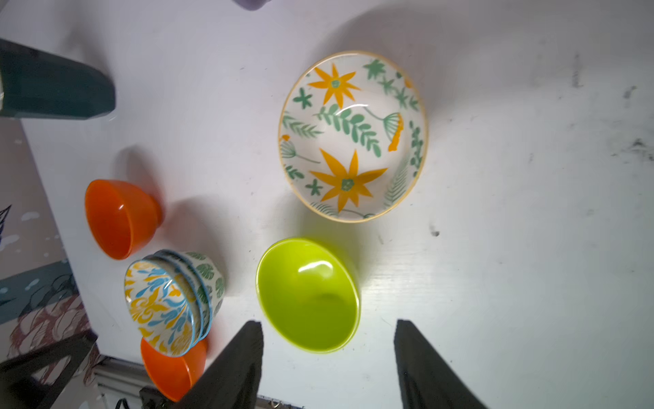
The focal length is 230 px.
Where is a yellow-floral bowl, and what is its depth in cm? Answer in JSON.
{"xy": [353, 121], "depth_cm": 22.9}
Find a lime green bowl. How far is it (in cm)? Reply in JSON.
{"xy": [307, 294], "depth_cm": 26.5}
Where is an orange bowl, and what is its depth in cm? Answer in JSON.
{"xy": [173, 374], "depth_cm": 36.5}
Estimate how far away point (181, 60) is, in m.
0.294
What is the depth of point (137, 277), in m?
0.290
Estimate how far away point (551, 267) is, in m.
0.189
